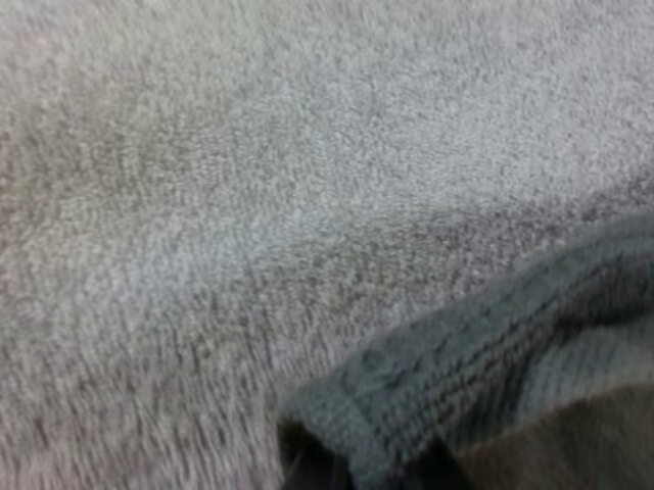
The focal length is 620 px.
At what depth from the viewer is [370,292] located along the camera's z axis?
179 millimetres

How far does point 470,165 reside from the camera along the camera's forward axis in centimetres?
19.0

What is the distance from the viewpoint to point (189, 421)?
0.163m

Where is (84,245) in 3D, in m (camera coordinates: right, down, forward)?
(-0.066, -0.003, 0.159)

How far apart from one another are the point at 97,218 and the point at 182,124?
0.033 meters

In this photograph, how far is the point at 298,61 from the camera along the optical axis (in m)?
0.178

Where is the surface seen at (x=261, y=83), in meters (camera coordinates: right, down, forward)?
(-0.023, -0.048, 0.174)

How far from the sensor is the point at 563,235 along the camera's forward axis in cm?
19.7

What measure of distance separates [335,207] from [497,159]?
0.178ft

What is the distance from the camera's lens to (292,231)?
0.174m

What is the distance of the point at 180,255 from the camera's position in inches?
6.50

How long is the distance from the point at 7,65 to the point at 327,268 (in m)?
0.097

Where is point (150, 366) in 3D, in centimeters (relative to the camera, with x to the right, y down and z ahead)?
(-4.9, 2.9, 16.1)

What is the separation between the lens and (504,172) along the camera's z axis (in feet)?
0.633

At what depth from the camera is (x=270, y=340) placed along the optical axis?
0.170 metres

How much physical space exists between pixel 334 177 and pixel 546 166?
6.9 centimetres

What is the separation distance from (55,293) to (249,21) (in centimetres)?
8.9

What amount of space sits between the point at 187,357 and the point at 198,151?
0.181 ft
